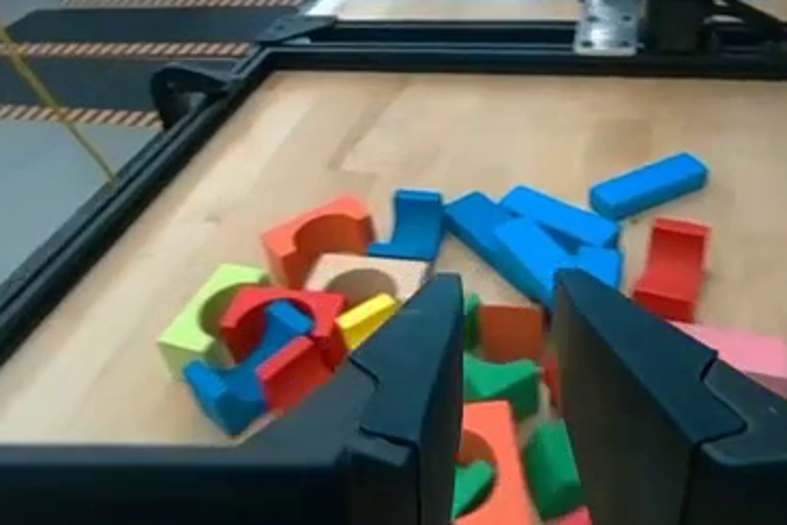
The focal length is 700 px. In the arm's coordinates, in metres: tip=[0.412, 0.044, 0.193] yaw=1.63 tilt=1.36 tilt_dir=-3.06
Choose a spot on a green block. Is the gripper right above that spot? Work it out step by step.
Green block: at (550, 461)
Spot straight below the gripper: below the image
Gap right in the image ≈ 0.016 m
Gap up in the image ≈ 0.097 m
Image right, in the arm's axes = (cos(yaw), sin(yaw)) = (cos(1.63), sin(1.63)) = (-0.059, 0.998)
Image up, in the arm's axes = (-sin(yaw), cos(yaw)) = (-0.998, -0.059)
Move = gap right × image right + gap up × image up = 0.016 × (-0.059, 0.998) + 0.097 × (-0.998, -0.059) = (-0.098, 0.010) m
Goal = tip + move = (0.412, 0.044) + (-0.098, 0.010) = (0.314, 0.054) m
Distance to move = √((-0.098)² + 0.010²) = 0.099 m
Lined up (within 0.02 m)? 0.099 ≥ 0.02, so no
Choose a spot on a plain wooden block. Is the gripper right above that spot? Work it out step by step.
Plain wooden block: at (354, 275)
Spot straight below the gripper: below the image
Gap right in the image ≈ -0.074 m
Gap up in the image ≈ 0.211 m
Image right, in the arm's axes = (cos(yaw), sin(yaw)) = (cos(1.63), sin(1.63)) = (-0.059, 0.998)
Image up, in the arm's axes = (-sin(yaw), cos(yaw)) = (-0.998, -0.059)
Move = gap right × image right + gap up × image up = -0.074 × (-0.059, 0.998) + 0.211 × (-0.998, -0.059) = (-0.206, -0.086) m
Goal = tip + move = (0.412, 0.044) + (-0.206, -0.086) = (0.206, -0.042) m
Distance to move = √((-0.206)² + (-0.086)²) = 0.223 m
Lined up (within 0.02 m)? 0.223 ≥ 0.02, so no
